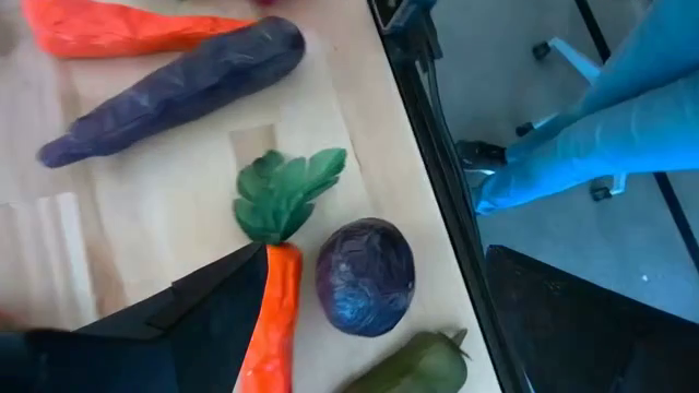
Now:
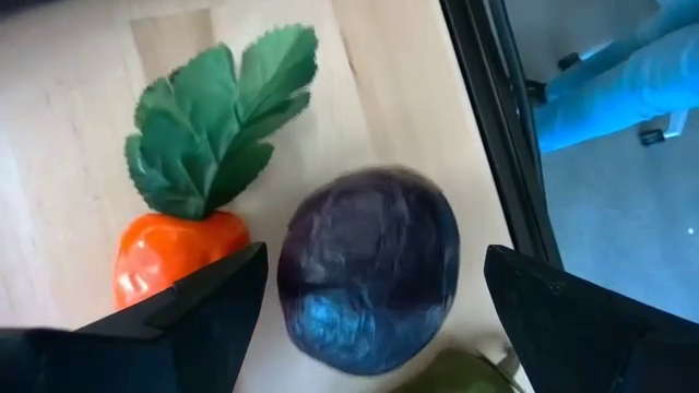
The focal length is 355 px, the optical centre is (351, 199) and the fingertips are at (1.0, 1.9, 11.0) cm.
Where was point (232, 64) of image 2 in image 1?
[304, 167]
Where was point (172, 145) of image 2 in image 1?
[272, 205]
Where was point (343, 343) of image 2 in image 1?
[356, 318]
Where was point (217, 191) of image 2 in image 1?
[286, 230]
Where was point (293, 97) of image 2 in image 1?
[330, 179]
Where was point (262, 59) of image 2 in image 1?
[321, 164]
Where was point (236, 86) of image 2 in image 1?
[305, 176]
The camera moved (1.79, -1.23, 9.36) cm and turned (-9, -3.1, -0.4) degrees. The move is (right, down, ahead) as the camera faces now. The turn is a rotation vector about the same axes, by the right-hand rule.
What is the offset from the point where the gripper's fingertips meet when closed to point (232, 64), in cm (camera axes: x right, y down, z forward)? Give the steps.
Match in image 1: (304, 167)
Lens distortion: small
With the camera's turn undone = (304, 167) rotated by (9, 3.1, 0.4) degrees = (323, 110)
Shift in x = 323 - 232 = 91 px
Pixels from centre = 323 - 351 = -28 px
Depth = (focal length * move right - pixels from centre * move ahead) / shift = (355 * 1.79 - (-28) * 9.36) / 91 = (635.45 - (-262.08)) / 91 = 897.53 / 91 = 9.9 cm
Right of the camera = (x - centre x) * depth / focal length = (232 - 351) * 9.9 / 355 = -3.3 cm
Down from the camera = (y - centre y) * depth / focal length = (64 - 199) * 9.9 / 355 = -3.8 cm
From the fingertips = (right, down, depth) - fingertips = (-3.3, -3.8, 9.9) - (1.0, 1.9, 11.0) = (-4.3, -5.7, -1.1) cm
Would the fingertips close on that exact spot? no
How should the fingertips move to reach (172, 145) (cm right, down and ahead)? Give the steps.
Match in image 1: (272, 205)
Lens distortion: small
With the camera's turn undone = (272, 205) rotated by (9, 3.1, 0.4) degrees = (291, 149)
Shift in x = 291 - 172 = 119 px
Pixels from centre = 291 - 351 = -60 px
Depth = (focal length * move right - pixels from centre * move ahead) / shift = (355 * 1.79 - (-60) * 9.36) / 119 = (635.45 - (-561.6)) / 119 = 1197.05 / 119 = 10.1 cm
Right of the camera = (x - centre x) * depth / focal length = (172 - 351) * 10.1 / 355 = -5.1 cm
Down from the camera = (y - centre y) * depth / focal length = (145 - 199) * 10.1 / 355 = -1.5 cm
From the fingertips = (right, down, depth) - fingertips = (-5.1, -1.5, 10.1) - (1.0, 1.9, 11.0) = (-6.1, -3.4, -0.9) cm
Would the fingertips close on that exact spot? no
